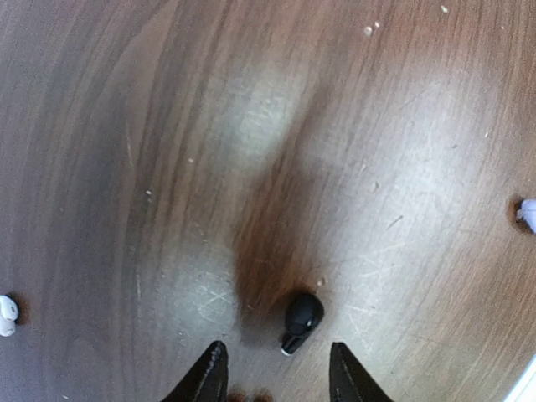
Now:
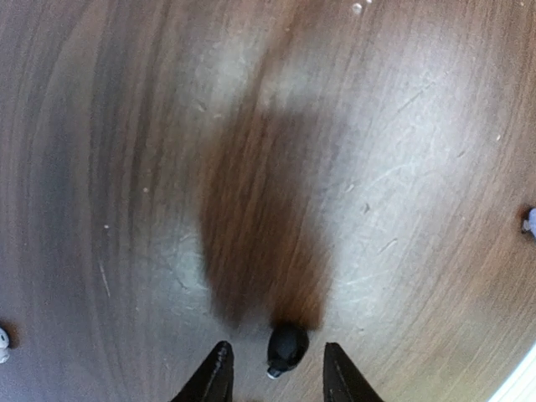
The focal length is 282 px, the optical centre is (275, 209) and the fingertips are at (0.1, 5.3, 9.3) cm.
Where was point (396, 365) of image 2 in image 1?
[405, 352]
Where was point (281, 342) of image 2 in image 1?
[298, 311]
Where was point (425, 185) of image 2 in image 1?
[425, 170]
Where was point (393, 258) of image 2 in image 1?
[400, 234]
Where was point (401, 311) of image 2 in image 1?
[409, 290]
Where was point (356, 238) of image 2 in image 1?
[367, 212]
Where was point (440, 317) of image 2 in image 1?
[446, 301]
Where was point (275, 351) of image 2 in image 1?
[292, 321]
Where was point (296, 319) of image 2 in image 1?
[312, 290]
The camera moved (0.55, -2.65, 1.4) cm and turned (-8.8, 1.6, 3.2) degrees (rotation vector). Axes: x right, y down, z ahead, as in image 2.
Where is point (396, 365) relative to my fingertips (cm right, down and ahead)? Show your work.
Match in image 1: (405, 352)
Lens distortion: too large to triangulate
Depth by eye ≈ 11.1 cm
Right of the camera ≈ 5.7 cm
Down from the camera ≈ 7.4 cm
Offset = (right, down, depth) − fingertips = (5.7, 7.4, 11.1) − (0.1, 5.3, 9.3) = (5.6, 2.1, 1.8) cm
Would closing now pinch that exact spot? no
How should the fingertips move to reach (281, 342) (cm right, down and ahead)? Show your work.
Match in image 1: (298, 311)
Lens distortion: too large to triangulate
Depth by eye ≈ 9.6 cm
Right of the camera ≈ 0.2 cm
Down from the camera ≈ 4.9 cm
Offset = (right, down, depth) − fingertips = (0.2, 4.9, 9.6) − (0.1, 5.3, 9.3) = (0.1, -0.4, 0.3) cm
Would closing now pinch that exact spot? yes
